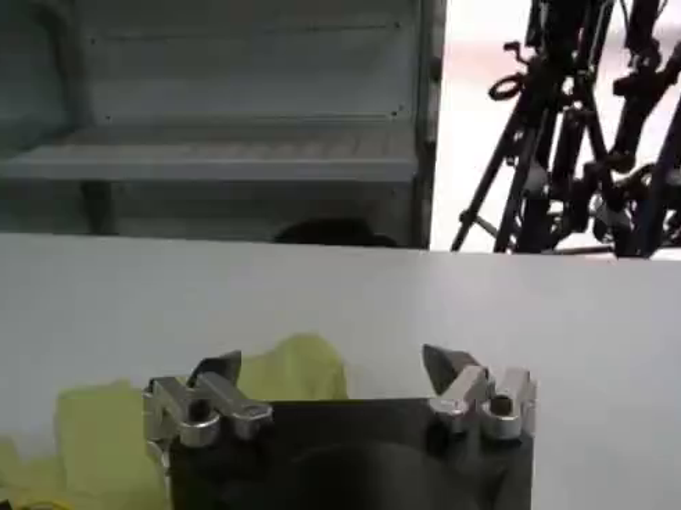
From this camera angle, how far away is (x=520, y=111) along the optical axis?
38.93 inches

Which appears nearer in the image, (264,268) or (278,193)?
(264,268)

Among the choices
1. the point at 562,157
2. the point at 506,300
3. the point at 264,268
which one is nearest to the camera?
the point at 506,300

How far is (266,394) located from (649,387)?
0.651ft

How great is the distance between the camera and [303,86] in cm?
115.6

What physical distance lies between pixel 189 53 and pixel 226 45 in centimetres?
10.4

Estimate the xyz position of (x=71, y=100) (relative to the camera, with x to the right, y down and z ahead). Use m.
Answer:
(-0.726, -0.416, 1.212)

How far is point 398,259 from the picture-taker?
1.213ft

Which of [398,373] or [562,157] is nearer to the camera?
[398,373]

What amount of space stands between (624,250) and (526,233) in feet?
0.74

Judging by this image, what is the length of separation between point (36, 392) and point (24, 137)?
1071 millimetres

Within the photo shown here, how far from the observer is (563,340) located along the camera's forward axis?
0.28 meters

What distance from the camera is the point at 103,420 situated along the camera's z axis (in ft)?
0.73

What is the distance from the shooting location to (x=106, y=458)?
0.671 feet

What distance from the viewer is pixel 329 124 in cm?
111.5

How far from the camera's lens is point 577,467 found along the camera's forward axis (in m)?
0.20

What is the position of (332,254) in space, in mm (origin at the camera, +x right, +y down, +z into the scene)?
(-7, 0, 380)

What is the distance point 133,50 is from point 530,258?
1.19m

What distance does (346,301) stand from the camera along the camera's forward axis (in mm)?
316

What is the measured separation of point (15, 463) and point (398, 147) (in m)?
0.82

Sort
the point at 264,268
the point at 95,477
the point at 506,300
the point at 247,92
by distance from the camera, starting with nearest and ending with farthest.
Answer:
the point at 95,477 → the point at 506,300 → the point at 264,268 → the point at 247,92

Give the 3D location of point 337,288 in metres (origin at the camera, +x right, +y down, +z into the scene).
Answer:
(-0.002, 0.025, 0.332)

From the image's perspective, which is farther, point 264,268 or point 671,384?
point 264,268
